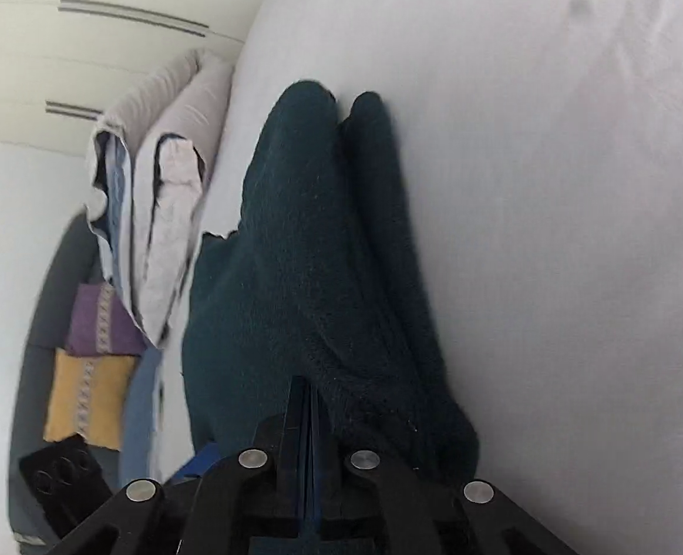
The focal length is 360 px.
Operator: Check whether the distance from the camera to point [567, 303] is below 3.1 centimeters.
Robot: No
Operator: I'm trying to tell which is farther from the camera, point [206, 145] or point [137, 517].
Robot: Point [206, 145]
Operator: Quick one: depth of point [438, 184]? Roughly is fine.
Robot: ~12 centimeters
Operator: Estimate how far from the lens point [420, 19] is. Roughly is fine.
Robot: ~15 centimeters
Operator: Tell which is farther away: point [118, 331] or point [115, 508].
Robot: Point [118, 331]
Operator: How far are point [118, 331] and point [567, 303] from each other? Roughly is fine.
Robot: ~166 centimeters
